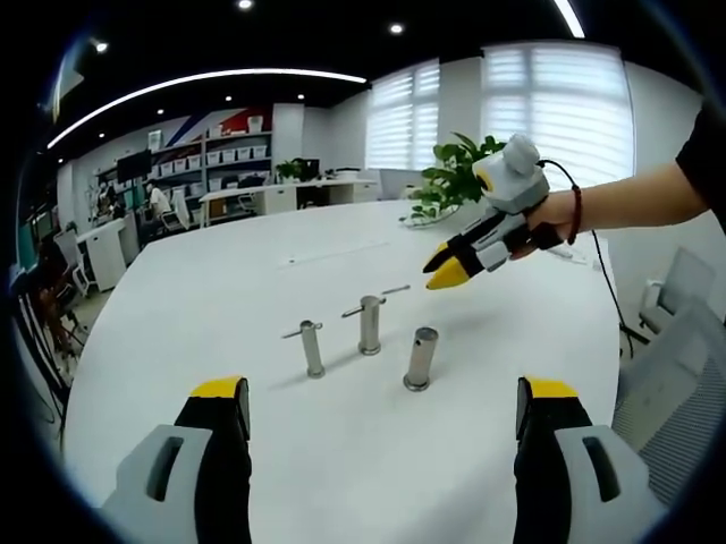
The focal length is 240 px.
Give the 3D distance separating point [374, 190] and point [292, 443]. (Unit: centimetres) Just the number.

355

Point [337, 142] and point [431, 399]: distance in centimetres? Just the number.

592

is point [337, 142] further away than 900cm from cam

No.

Point [356, 173] or point [565, 260], farther from camera?

point [356, 173]

How much extra distance from the camera does point [431, 399] have compared with point [292, 443] in centimetres? Just the number.

5

What distance separates point [208, 197] from the camera in centimetres? Just the number.

234

In this image, is point [374, 190] over 440cm away from the camera?

No.

Determine the distance from point [356, 173] to point [208, 197]. (Unit: centimetres) Just the number.

243

